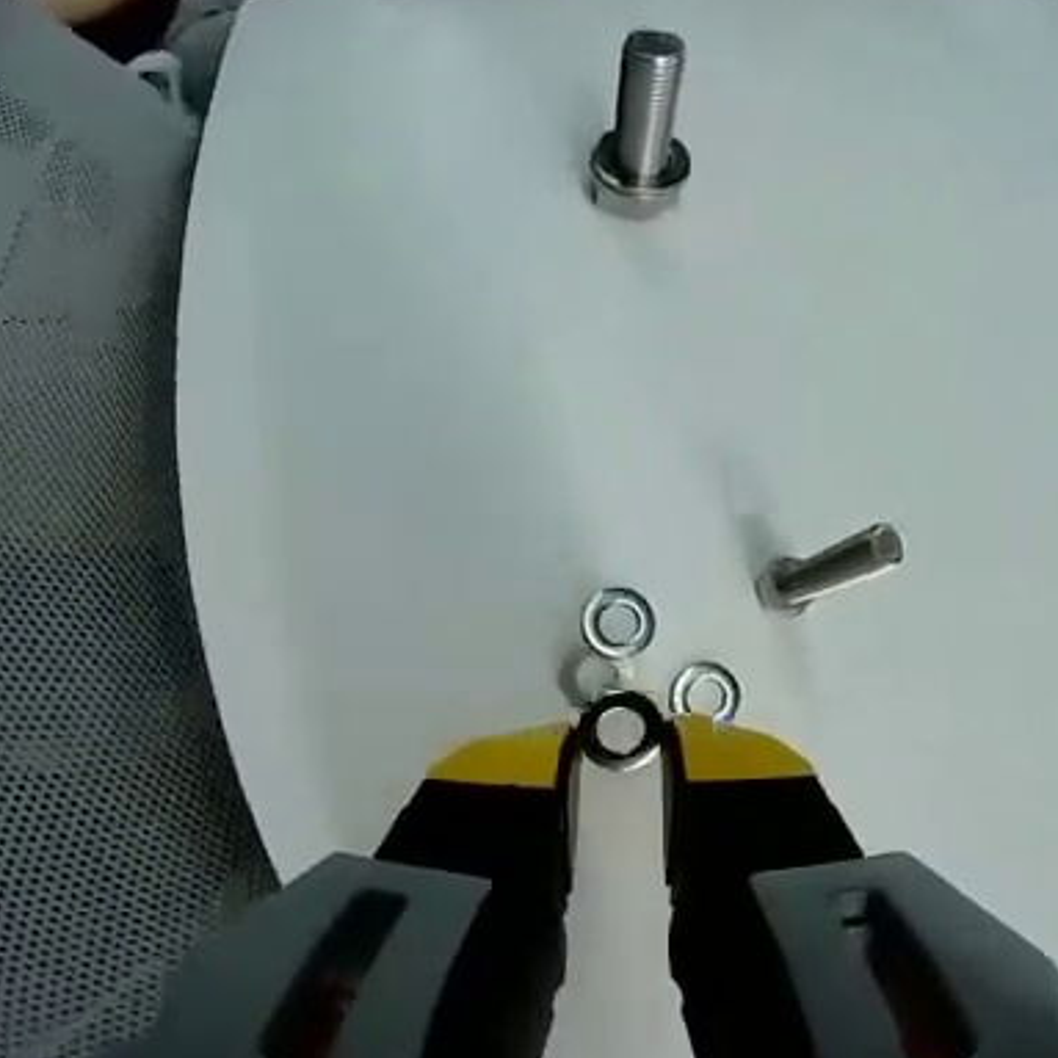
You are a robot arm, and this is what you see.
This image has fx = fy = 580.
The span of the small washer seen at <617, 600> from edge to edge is 2.1 cm.
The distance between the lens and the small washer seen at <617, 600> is 15.8 cm.
